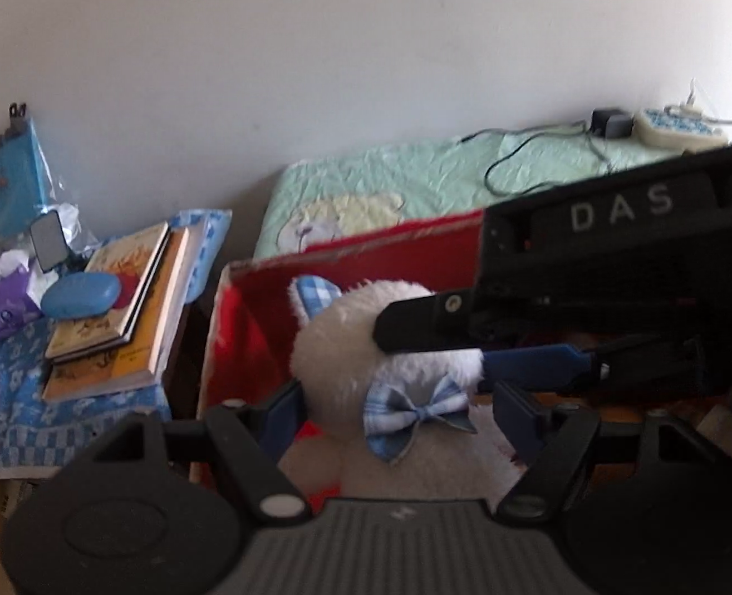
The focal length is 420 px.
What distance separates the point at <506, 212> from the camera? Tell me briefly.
Looking through the camera, the point at <506, 212> is about 8.2cm away.

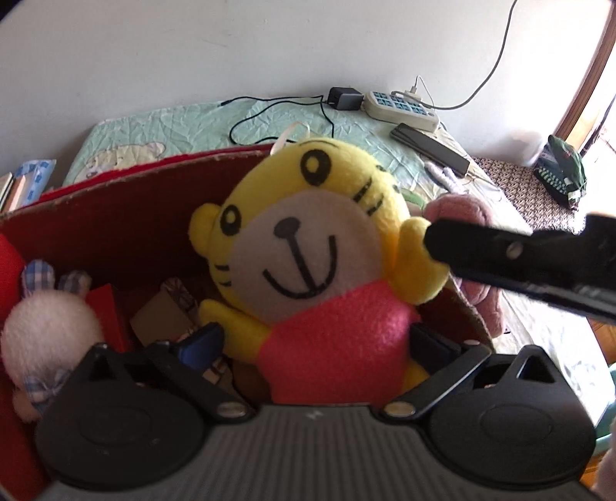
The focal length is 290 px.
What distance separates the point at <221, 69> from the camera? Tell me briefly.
Looking through the camera, the point at <221, 69> is about 43.8cm away.

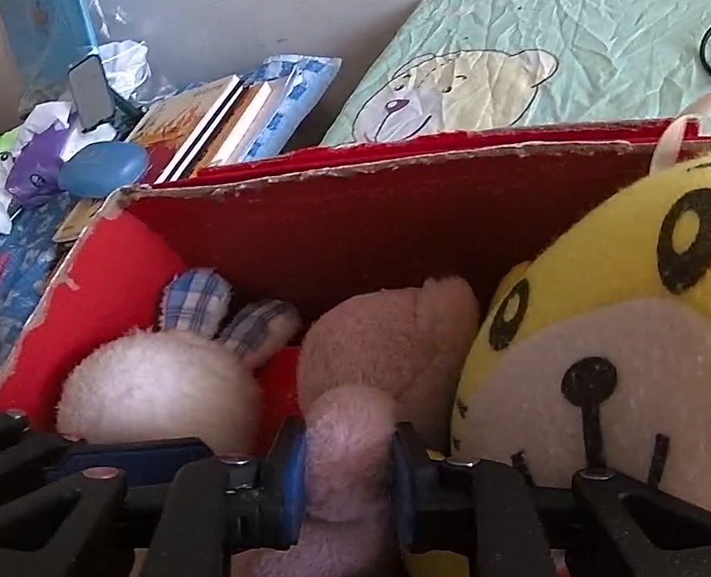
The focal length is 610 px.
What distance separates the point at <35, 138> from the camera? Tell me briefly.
Looking through the camera, the point at <35, 138> is about 73.1cm away.

